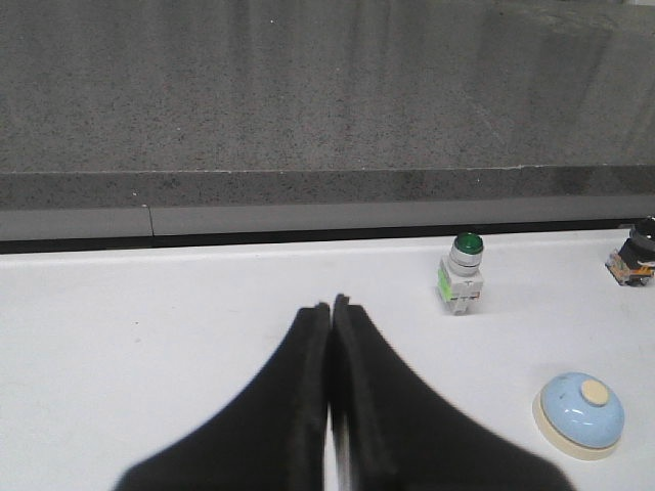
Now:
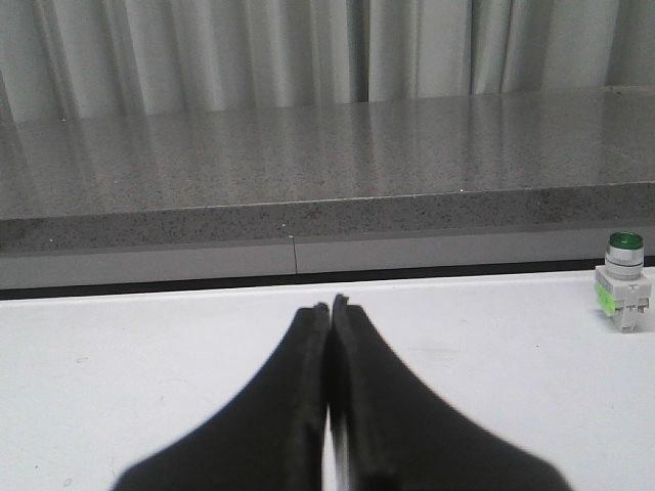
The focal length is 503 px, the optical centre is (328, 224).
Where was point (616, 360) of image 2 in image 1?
[444, 347]
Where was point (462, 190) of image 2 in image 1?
[330, 167]
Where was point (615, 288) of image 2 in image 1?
[453, 284]
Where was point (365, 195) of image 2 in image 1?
[228, 166]
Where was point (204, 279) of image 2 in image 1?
[44, 241]
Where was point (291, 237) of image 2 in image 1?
[144, 206]
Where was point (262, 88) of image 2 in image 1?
out of view
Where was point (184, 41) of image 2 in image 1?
out of view
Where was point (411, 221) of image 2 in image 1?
[277, 194]
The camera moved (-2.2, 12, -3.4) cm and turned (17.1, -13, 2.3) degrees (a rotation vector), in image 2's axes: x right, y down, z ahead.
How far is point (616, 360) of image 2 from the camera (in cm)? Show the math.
Match in image 1: (444, 347)
Lens distortion: small
Without the rotation = (444, 347) rotated by (-17.1, 13, -2.3) degrees = (610, 537)
Disparity in y = 537 - 360 = 177 px
Pixels from centre = 537 - 224 = 313 px
Depth = (focal length * move down - pixels from centre * move ahead) / disparity = (503 * 12 - 313 * (-3.4)) / 177 = (6036 - (-1064.2)) / 177 = 7100.2 / 177 = 40.1 cm
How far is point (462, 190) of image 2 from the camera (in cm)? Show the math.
Match in image 1: (330, 167)
Lens distortion: small
Without the rotation = (330, 167) rotated by (-17.1, 13, -2.3) degrees = (448, 317)
Disparity in y = 317 - 190 = 127 px
Pixels from centre = 317 - 224 = 93 px
Depth = (focal length * move down - pixels from centre * move ahead) / disparity = (503 * 12 - 93 * (-3.4)) / 127 = (6036 - (-316.2)) / 127 = 6352.2 / 127 = 50.0 cm
